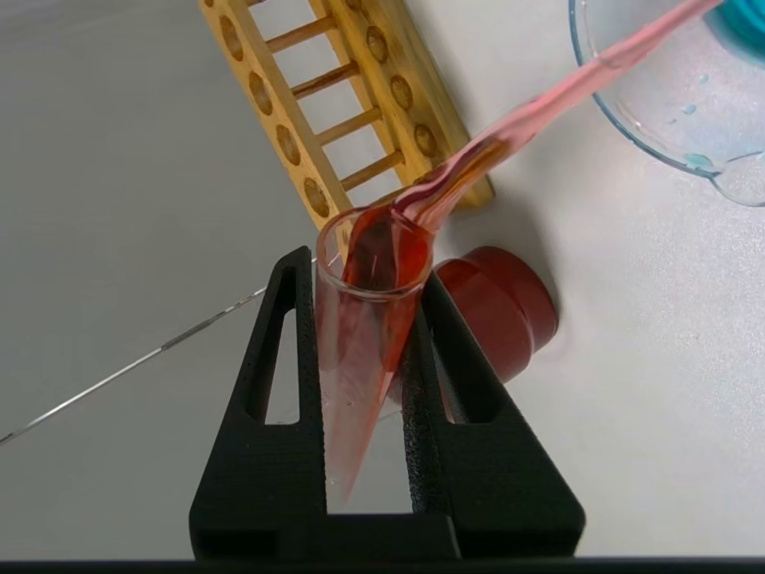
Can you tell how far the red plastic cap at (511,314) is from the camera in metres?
0.271 m.
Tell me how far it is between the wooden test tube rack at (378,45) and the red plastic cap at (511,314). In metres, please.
0.162 m.
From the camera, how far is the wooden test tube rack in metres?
0.282 m.
